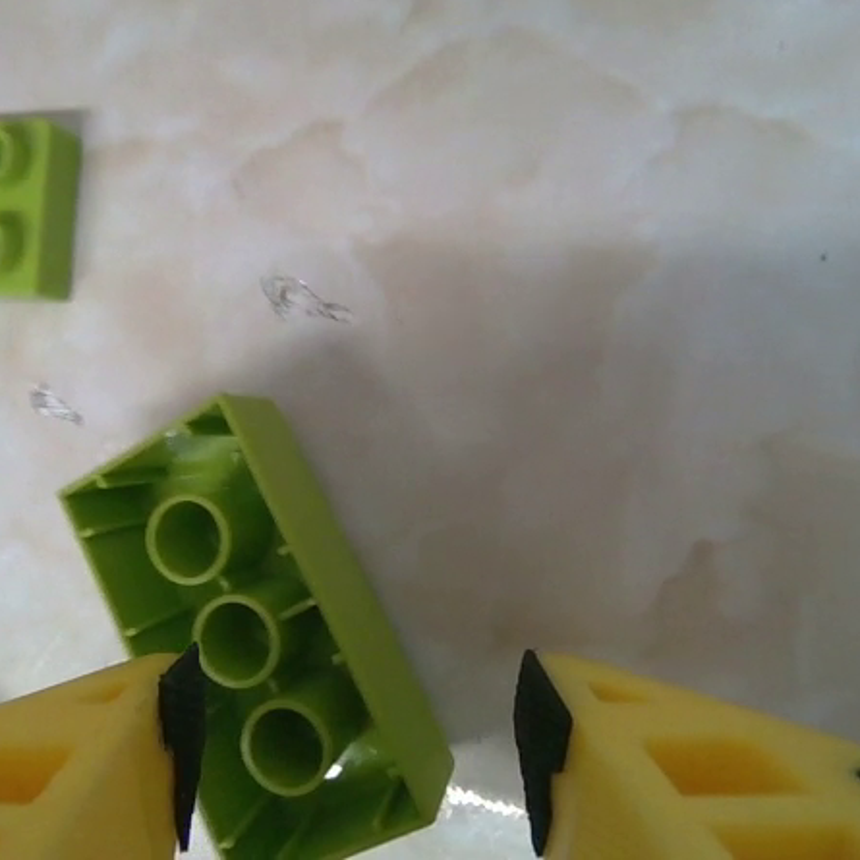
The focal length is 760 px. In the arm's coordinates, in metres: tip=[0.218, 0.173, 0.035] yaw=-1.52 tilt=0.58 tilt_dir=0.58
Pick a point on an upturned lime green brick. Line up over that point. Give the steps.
Upturned lime green brick: pixel (248, 609)
Spot straight below the gripper: (391, 658)
Offset right in the picture ~ -0.023 m
Offset up in the picture ~ 0.004 m
Picture right, in the arm's axes = (cos(yaw), sin(yaw)) = (cos(-1.52), sin(-1.52)) = (0.051, -0.999)
Picture up, in the arm's axes = (-sin(yaw), cos(yaw)) = (0.999, 0.051)
Move = offset right * picture right + offset up * picture up = -0.023 * (0.051, -0.999) + 0.004 * (0.999, 0.051) = (0.003, 0.023) m
Target = tip + move = (0.218, 0.173) + (0.003, 0.023) = (0.221, 0.196) m
Distance to move = sqrt(0.003**2 + 0.023**2) = 0.023 m
Lined up already (within 0.02 m)? 0.023 >= 0.02, so no
